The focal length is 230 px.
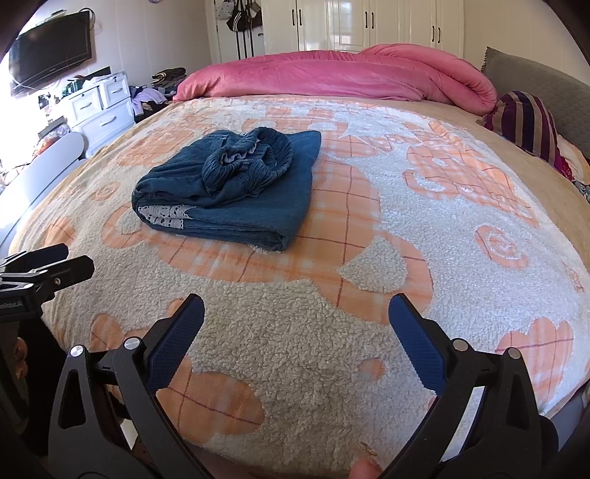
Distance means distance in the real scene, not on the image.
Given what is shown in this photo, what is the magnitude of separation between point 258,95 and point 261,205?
0.72 metres

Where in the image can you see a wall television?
[50, 46]

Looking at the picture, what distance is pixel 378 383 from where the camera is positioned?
0.11 meters

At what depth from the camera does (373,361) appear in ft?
0.40

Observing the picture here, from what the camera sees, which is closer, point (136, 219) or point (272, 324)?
point (272, 324)

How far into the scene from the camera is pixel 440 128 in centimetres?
41.8

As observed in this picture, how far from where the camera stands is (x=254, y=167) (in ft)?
0.72

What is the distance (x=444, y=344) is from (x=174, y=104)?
1.20m

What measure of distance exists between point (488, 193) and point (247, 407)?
38.2cm

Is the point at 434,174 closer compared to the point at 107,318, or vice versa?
the point at 107,318

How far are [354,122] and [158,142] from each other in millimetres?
450

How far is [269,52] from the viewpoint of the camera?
2.00 metres

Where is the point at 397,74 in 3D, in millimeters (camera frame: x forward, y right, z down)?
(697, 426, -670)

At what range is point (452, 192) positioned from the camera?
9.59 inches

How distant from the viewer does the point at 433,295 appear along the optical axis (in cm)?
14.8

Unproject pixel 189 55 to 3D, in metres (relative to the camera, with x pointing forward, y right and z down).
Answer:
(1.997, -1.364, -2.326)

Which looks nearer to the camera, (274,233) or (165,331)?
(165,331)

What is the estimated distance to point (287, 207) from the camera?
0.22 meters
